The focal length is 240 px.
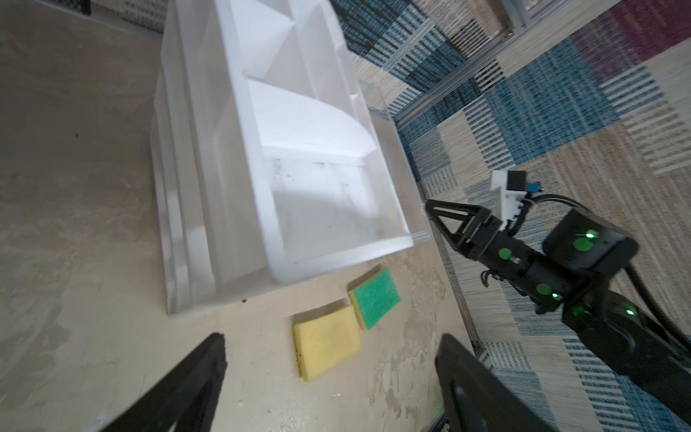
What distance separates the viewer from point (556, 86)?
1.861 feet

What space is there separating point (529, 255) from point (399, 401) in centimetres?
32.9

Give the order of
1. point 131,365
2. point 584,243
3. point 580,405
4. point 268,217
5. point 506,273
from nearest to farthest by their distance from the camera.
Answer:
point 268,217 → point 131,365 → point 584,243 → point 506,273 → point 580,405

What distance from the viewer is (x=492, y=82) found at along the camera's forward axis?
664 mm

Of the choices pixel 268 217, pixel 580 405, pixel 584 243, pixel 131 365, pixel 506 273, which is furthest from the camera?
pixel 580 405

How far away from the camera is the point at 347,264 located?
116 millimetres

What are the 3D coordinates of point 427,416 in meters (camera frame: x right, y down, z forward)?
(0.182, 0.379, 0.472)

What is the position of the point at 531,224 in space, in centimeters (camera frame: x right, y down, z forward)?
(50.5, 3.4, 61.7)

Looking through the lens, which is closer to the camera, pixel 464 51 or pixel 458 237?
pixel 458 237

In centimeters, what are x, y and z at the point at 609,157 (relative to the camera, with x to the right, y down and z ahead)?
(58.7, -10.4, 51.3)

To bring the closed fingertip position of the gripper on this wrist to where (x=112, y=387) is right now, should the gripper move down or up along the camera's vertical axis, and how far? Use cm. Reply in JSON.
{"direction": "down", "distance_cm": 11.2}

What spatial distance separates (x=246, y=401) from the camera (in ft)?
0.974

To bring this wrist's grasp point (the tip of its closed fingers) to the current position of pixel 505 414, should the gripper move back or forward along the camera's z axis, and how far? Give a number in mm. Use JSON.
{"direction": "back", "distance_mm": 35}

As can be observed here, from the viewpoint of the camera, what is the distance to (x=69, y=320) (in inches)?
9.13

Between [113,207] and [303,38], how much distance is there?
27.7 centimetres

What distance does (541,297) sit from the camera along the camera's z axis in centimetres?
33.9

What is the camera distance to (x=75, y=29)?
32.1cm

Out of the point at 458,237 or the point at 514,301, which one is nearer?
the point at 458,237

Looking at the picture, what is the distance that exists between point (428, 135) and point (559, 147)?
1.111 ft

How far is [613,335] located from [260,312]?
43.3 cm

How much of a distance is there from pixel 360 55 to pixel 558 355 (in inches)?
32.90

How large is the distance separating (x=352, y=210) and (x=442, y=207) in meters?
0.221

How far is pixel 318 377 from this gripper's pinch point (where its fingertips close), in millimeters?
330

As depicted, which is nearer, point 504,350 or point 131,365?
point 131,365

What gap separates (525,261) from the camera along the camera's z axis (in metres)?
0.341

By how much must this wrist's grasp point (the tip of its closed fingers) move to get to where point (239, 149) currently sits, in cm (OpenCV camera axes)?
(-4.2, -7.5, 1.1)

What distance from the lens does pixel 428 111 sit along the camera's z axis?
80.5cm
